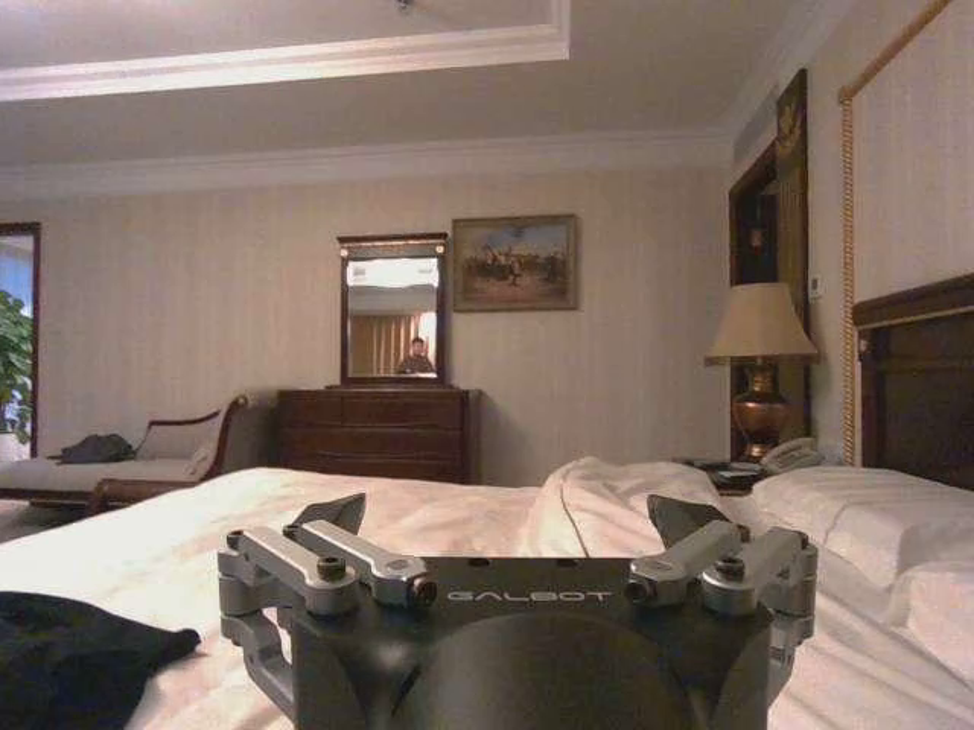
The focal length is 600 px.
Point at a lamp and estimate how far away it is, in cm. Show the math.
Location: (758, 333)
Edges: (734, 286), (786, 422)
Size in pixels = √((786 - 734)² + (422 - 286)²) = 146 px
Physical size ≈ 55.5 cm
Distance from the camera = focal length · physical size / size in pixels = 600 · 55.5 / 146 = 228.1 cm
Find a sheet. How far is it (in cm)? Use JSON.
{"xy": [140, 561], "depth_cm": 100.7}
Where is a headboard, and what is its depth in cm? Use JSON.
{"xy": [915, 330], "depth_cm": 157.7}
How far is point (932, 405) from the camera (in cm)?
151.0
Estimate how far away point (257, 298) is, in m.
3.844
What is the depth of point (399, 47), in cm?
276.5
